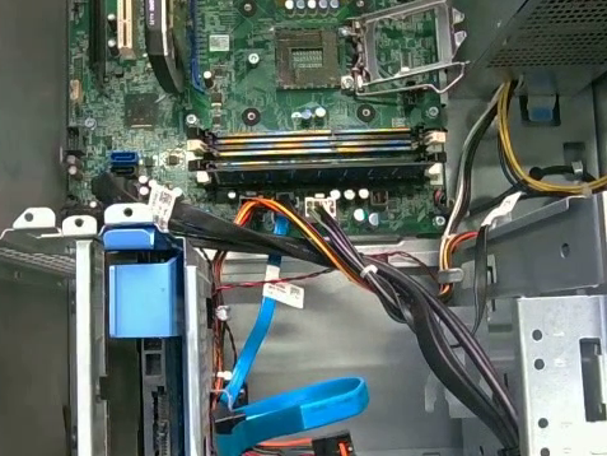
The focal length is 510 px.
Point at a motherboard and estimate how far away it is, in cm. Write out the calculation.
Pixel: (216, 85)
Edges: (69, 107), (443, 107)
Apparent size = 443 - 69 = 374 px
Actual size ≈ 24.4 cm
Depth = focal length · actual size / apparent size = 510 · 24.4 / 374 = 33.3 cm
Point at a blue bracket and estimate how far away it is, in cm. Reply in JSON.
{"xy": [321, 404], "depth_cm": 19.9}
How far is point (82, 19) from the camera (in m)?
0.332
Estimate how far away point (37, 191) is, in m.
0.271
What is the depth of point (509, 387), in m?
0.266
